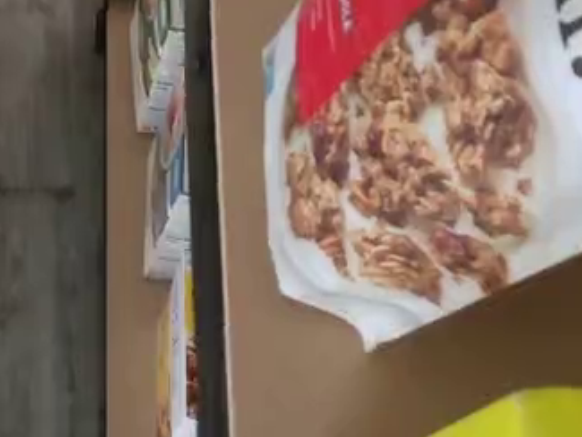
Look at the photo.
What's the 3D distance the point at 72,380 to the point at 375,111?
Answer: ~0.830m
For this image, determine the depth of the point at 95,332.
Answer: ~1.087m
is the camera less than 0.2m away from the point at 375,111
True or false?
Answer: false
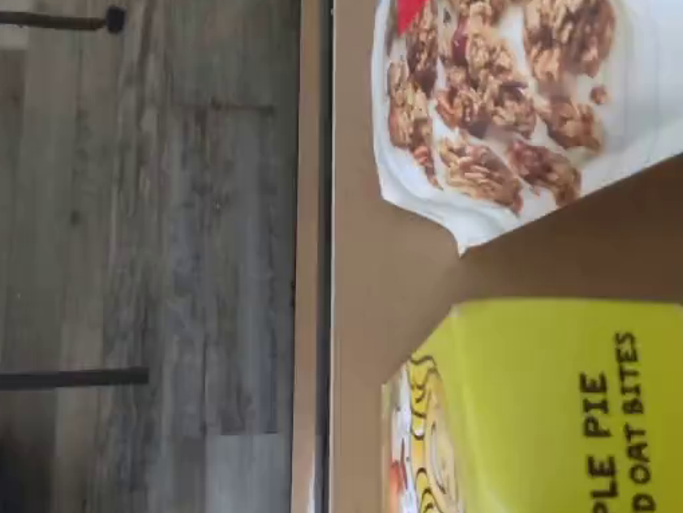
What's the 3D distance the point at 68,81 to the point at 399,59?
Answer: ~0.911m
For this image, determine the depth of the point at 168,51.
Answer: ~1.092m
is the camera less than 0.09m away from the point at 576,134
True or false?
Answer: false
